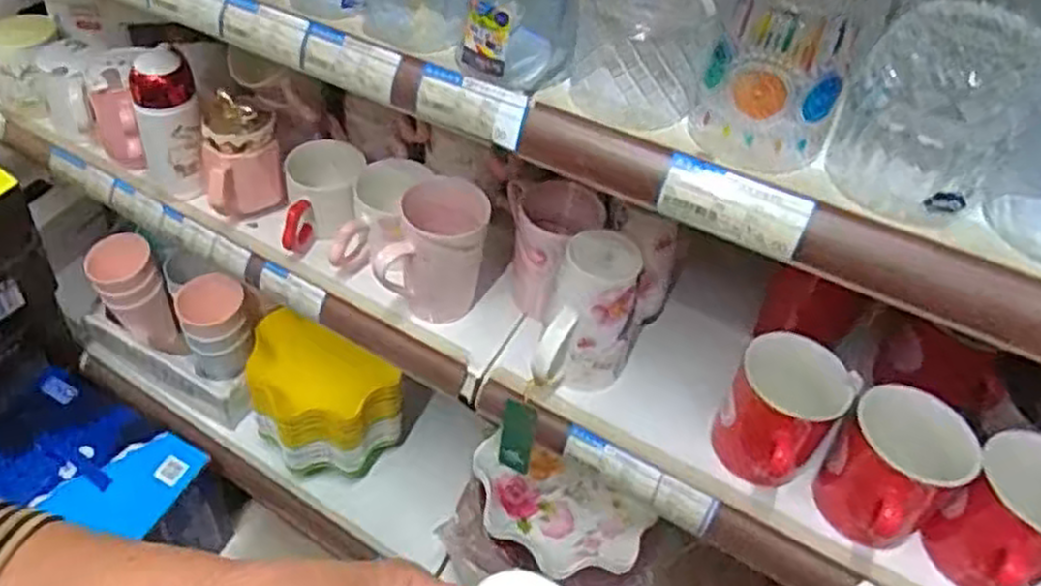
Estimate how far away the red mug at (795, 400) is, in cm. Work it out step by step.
Edges: (816, 342), (746, 482)
Real span ≈ 12.3 cm
Span in the image = √((816 − 746)² + (482 − 342)²) = 157 px
Focal length ≈ 760 px
Distance from the camera = focal length × real span ÷ span in the image = 760 × 12.3 ÷ 157 = 59.5 cm
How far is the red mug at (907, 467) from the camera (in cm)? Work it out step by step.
Edges: (829, 525), (949, 406)
Real span ≈ 12.4 cm
Span in the image = √((949 − 829)² + (525 − 406)²) = 169 px
Distance from the camera = focal length × real span ÷ span in the image = 760 × 12.4 ÷ 169 = 55.8 cm
